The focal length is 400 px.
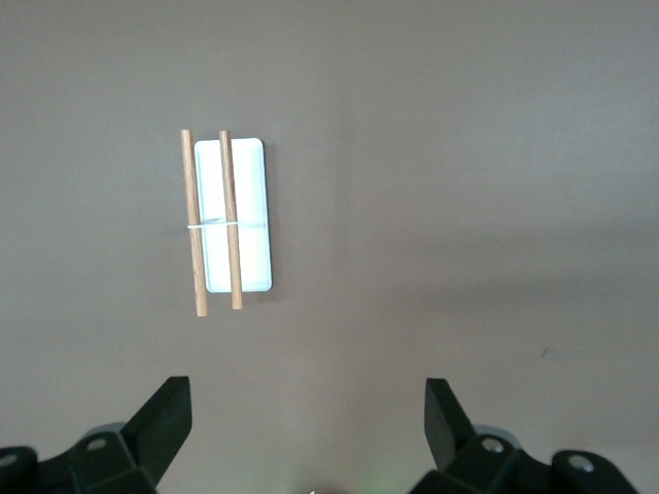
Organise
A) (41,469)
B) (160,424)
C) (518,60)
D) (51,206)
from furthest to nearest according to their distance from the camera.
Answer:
(51,206)
(518,60)
(160,424)
(41,469)

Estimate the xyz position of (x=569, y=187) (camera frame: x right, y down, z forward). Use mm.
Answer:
(372, -100, 622)

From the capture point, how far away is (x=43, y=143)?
63.4 centimetres

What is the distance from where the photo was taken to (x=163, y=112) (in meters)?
0.625

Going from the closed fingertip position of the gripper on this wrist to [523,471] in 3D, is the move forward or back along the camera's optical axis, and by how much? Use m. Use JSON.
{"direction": "back", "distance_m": 0.065}

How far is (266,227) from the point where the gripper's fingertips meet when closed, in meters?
0.495

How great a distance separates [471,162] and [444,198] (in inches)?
2.71

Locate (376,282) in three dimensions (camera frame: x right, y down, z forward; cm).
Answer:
(7.1, 5.0, 64.9)

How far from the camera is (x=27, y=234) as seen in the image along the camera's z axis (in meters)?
0.654

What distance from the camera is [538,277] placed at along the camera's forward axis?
64.0 centimetres

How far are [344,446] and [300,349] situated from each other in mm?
189

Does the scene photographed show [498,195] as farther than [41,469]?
Yes

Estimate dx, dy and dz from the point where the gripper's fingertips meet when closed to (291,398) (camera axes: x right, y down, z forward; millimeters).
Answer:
(-59, 189, 514)

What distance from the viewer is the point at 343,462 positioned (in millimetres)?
690

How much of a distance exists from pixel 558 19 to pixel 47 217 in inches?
33.81

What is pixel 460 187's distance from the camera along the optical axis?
62.6cm

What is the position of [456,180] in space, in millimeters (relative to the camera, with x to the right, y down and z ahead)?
(194, -111, 625)

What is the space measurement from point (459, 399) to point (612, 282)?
31.2cm

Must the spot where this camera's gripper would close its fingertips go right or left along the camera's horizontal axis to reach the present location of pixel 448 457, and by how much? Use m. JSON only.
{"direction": "right", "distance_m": 0.045}

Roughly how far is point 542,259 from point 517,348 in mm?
151

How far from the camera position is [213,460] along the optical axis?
697 millimetres

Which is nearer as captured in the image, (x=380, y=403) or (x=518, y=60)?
(x=518, y=60)

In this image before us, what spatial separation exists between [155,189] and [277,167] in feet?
0.660

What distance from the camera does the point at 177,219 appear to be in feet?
2.120

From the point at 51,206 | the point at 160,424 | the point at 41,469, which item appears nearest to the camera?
the point at 41,469

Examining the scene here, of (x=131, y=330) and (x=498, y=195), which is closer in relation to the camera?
(x=498, y=195)

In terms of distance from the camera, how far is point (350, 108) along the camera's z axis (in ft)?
2.023
